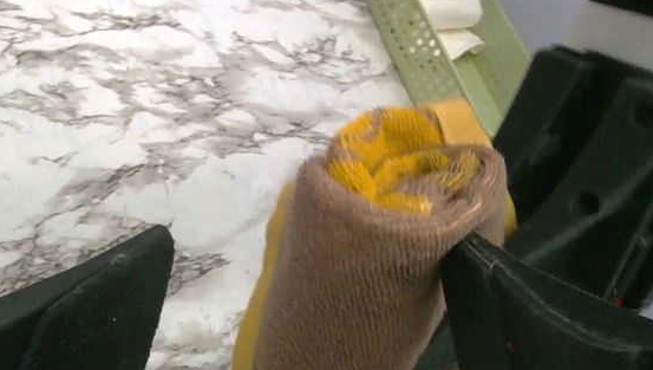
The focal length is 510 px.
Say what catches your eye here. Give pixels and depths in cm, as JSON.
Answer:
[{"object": "roll", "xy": [361, 284], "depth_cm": 12.4}]

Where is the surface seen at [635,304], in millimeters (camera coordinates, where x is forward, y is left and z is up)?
(191, -116, -45)

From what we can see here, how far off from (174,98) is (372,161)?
0.376 m

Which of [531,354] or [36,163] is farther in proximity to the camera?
[36,163]

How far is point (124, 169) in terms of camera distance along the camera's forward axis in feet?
1.360

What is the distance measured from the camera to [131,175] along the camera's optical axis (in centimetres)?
41.6

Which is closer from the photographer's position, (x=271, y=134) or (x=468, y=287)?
(x=468, y=287)

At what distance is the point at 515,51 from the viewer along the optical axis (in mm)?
771

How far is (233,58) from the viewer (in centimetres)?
53.9

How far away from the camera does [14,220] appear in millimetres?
353

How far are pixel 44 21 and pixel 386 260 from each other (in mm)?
436

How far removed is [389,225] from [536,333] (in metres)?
0.041

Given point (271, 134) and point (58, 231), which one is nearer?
point (58, 231)

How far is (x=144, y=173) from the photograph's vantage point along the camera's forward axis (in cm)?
42.3

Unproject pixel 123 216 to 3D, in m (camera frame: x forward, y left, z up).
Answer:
(0.396, 0.157, -0.024)

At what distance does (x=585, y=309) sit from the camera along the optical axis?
85 millimetres

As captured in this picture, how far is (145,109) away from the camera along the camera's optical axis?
451 millimetres

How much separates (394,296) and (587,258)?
0.312 feet
